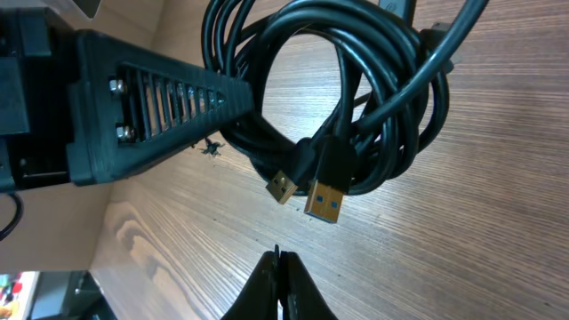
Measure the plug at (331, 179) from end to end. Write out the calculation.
Physical size ≈ 3.4 cm
Endpoints: (321, 218), (342, 141)
Size in pixels = √((342 − 321)² + (218 − 141)²) = 80 px
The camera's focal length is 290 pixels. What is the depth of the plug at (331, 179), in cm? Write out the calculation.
Distance from the camera = focal length × physical size ÷ size in pixels = 290 × 3.4 ÷ 80 = 12.3 cm
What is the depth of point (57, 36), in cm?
11.1
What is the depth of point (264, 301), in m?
0.062
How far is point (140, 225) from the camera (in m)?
0.638
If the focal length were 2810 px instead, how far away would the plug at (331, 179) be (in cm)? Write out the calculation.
Distance from the camera = focal length × physical size ÷ size in pixels = 2810 × 3.4 ÷ 80 = 119.4 cm
